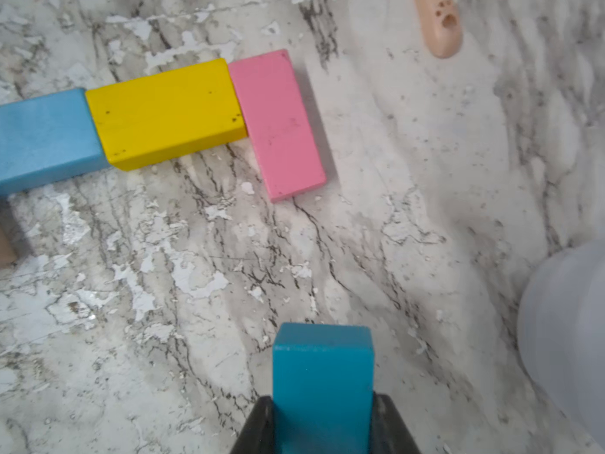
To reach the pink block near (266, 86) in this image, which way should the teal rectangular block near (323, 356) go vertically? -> Up.
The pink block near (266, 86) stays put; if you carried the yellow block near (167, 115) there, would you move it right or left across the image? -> Right.
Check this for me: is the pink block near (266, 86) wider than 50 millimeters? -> No.
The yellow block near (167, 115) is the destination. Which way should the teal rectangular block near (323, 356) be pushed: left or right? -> Left.
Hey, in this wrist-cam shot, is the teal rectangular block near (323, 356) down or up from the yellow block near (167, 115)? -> Down.
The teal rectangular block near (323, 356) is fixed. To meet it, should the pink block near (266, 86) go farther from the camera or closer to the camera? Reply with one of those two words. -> Closer.
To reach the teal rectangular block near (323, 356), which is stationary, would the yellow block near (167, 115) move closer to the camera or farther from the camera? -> Closer.
